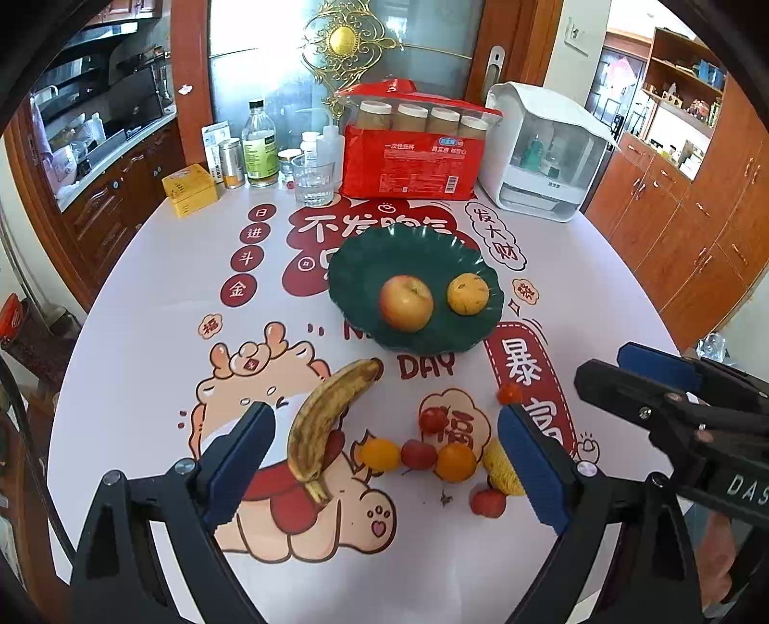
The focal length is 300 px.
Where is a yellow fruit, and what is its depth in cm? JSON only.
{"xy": [467, 294], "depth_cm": 34.8}
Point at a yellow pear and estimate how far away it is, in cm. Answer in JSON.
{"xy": [500, 468], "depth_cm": 22.1}
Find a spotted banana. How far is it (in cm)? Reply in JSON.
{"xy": [323, 423], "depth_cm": 25.4}
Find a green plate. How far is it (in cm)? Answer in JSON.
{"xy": [365, 269], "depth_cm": 40.7}
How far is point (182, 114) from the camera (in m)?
0.426
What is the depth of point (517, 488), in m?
0.209
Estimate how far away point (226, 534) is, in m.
0.198
